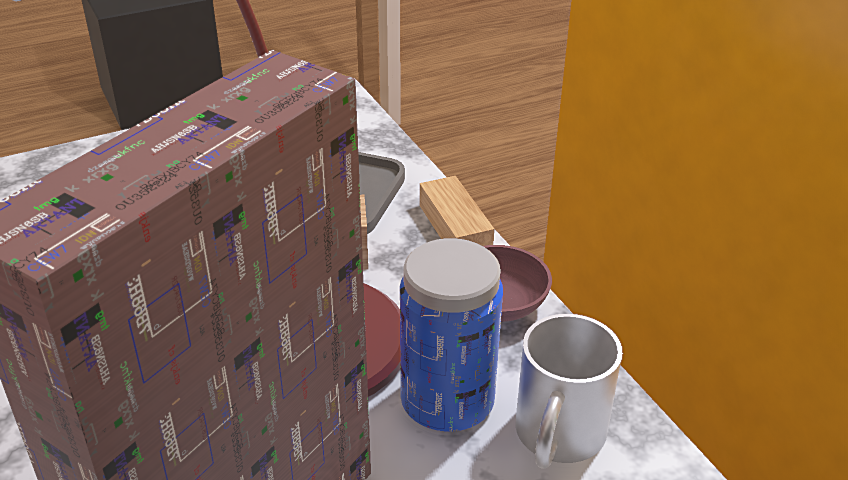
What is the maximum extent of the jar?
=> Approx. 14.4 cm
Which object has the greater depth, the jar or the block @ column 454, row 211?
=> The block
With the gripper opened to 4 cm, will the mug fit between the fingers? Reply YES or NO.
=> NO
